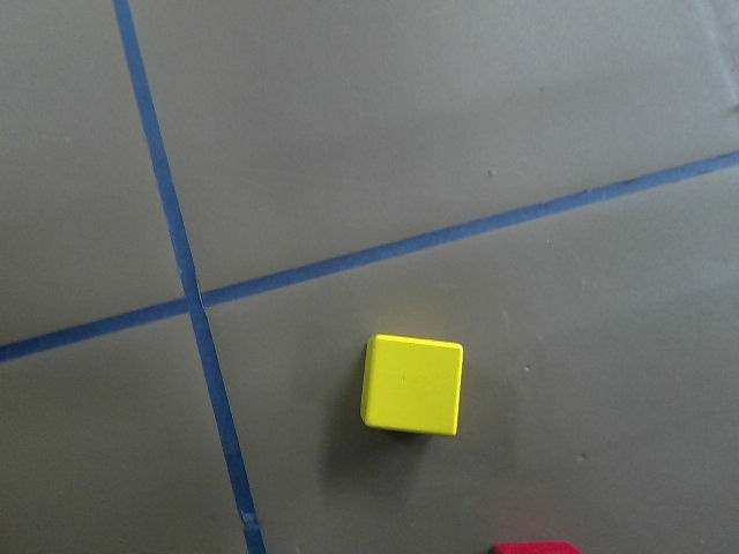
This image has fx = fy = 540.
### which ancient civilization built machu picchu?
machu picchu was built by the inca in the 15th century.

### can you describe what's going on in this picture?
the camera is looking down at a grey surface with blue lines crossing on it. a yellow block sits below the lines, and part of something red pokes in at the bottom edge.

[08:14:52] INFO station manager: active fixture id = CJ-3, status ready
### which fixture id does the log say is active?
CJ-3

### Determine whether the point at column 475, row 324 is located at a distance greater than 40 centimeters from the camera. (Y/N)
N.

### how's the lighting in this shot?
it's fairly dim and uneven, with soft shadows on the surface.

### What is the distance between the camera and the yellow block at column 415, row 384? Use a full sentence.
The yellow block at column 415, row 384 is at a depth of 28.6 centimeters.

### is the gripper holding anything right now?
no gripper fingers are visible, and nothing in view looks like it's being held.

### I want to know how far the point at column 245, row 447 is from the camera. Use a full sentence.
Along the camera's viewing axis, the point at column 245, row 447 is 32.2 centimeters out.

